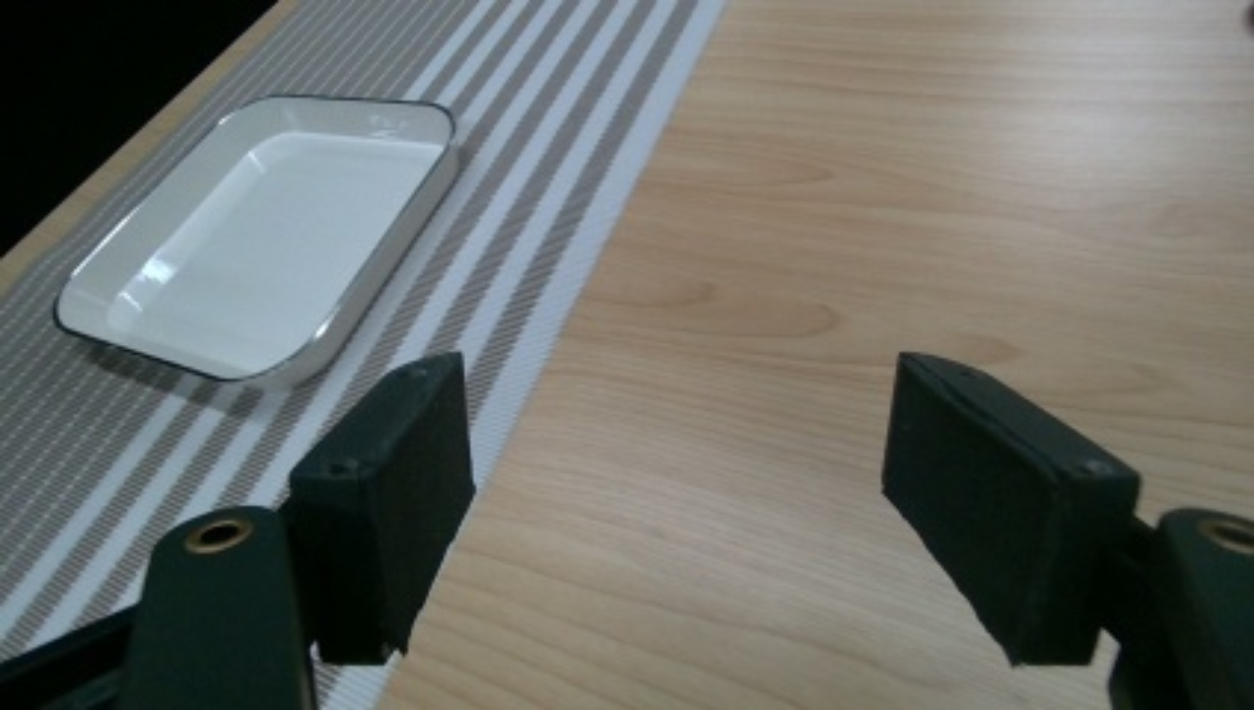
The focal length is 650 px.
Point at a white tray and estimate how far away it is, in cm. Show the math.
Position in the image: (229, 282)
Edges: (157, 358), (410, 105)
Span in pixels = √((410 - 157)² + (358 - 105)²) = 358 px
True span ≈ 15.7 cm
Depth = focal length × true span / span in pixels = 650 × 15.7 / 358 = 28.5 cm
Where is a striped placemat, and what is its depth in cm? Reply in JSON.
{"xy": [140, 445], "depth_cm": 24.3}
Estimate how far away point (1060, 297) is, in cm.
19.0
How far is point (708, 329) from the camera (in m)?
0.212
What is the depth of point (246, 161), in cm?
33.3
